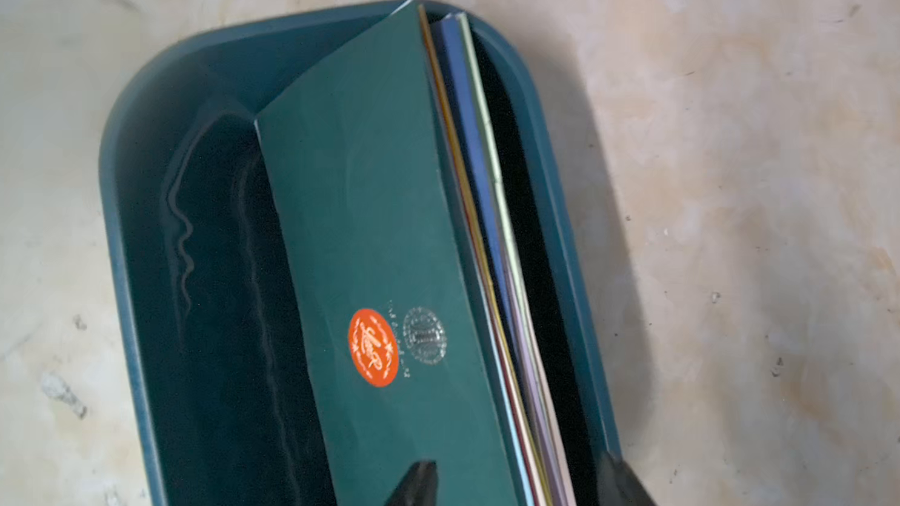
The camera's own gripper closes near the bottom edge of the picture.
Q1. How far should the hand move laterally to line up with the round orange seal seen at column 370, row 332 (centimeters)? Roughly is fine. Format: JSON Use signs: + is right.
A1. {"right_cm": -5}

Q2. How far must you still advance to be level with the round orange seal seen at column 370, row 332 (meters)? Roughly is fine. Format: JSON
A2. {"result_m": 0.07}

